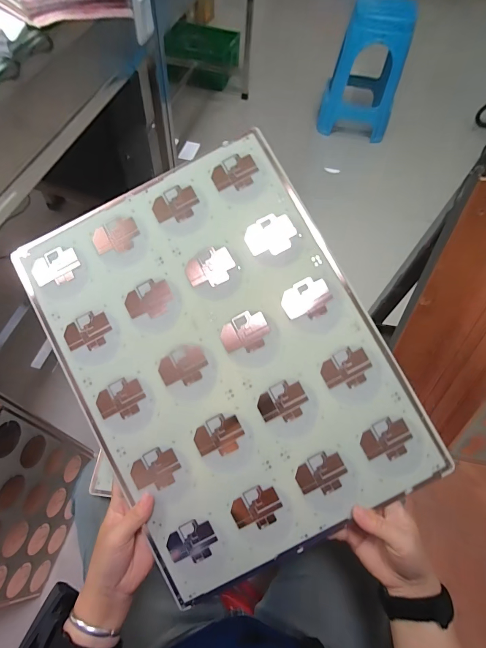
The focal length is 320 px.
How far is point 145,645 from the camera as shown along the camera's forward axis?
37.8cm

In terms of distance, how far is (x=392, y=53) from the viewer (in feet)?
5.33

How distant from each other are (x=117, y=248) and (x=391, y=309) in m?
0.70

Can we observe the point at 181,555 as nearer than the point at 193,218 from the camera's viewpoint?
Yes

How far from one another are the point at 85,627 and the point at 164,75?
1220 millimetres

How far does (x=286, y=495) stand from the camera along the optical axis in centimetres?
32.6

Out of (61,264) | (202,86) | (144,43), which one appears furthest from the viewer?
(202,86)

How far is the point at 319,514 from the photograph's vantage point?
32.1 centimetres

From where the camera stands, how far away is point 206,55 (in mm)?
1962

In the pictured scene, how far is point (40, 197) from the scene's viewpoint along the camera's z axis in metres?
1.32

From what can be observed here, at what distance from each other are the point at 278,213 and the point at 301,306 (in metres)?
0.11

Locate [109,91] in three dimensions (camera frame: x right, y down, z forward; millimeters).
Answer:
(-302, -508, 796)

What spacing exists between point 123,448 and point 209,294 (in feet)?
0.65

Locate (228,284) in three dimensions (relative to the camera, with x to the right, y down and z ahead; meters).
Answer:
(-0.018, -0.040, 0.378)

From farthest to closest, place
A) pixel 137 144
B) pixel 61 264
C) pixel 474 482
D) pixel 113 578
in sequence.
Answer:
pixel 137 144 → pixel 474 482 → pixel 61 264 → pixel 113 578

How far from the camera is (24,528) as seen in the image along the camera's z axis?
574mm

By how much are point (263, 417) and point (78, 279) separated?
270 millimetres

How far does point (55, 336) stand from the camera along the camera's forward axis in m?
0.36

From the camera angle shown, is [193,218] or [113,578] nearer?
[113,578]

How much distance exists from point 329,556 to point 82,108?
946 mm

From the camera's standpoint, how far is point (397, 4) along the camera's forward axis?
1.52 m

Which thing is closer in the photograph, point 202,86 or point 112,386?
point 112,386

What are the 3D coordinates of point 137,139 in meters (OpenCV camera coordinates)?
(-0.351, -0.585, 1.142)
